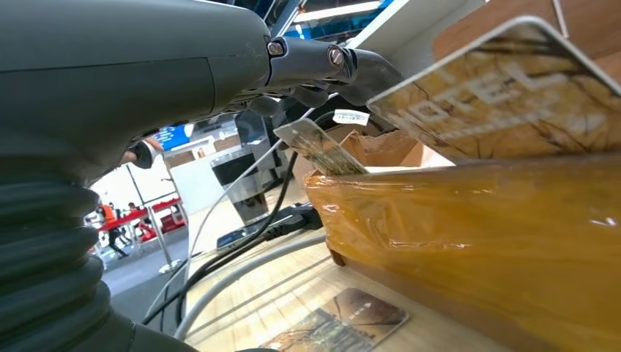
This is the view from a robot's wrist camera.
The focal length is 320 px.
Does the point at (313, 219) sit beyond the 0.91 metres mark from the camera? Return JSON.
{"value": false}

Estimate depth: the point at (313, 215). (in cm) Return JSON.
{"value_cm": 39.2}

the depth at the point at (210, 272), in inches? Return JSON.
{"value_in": 14.1}

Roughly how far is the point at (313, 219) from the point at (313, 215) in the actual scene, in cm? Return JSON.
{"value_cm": 0.5}

